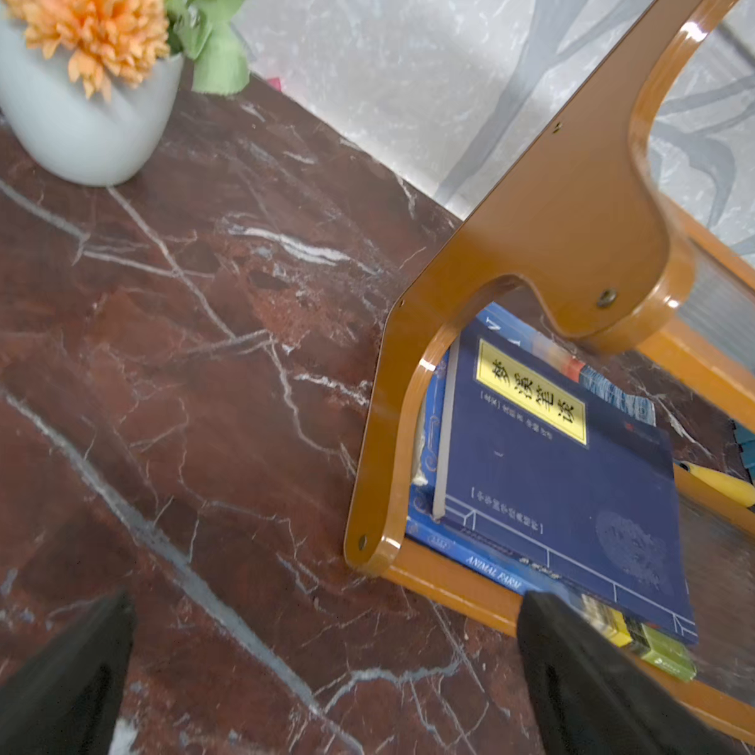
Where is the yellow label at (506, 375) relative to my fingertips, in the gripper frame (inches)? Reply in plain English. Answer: In the end effector's own frame, reaching the yellow label at (506, 375) takes a move of 4.5 inches to the right, 1.3 inches down and 7.0 inches forward.
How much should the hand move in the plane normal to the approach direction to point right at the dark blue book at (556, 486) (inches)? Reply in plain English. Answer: To line the gripper up with the dark blue book at (556, 486) in its own frame, it should move 5.3 inches to the right and 3.1 inches down.
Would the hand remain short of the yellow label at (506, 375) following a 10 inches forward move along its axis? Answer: no
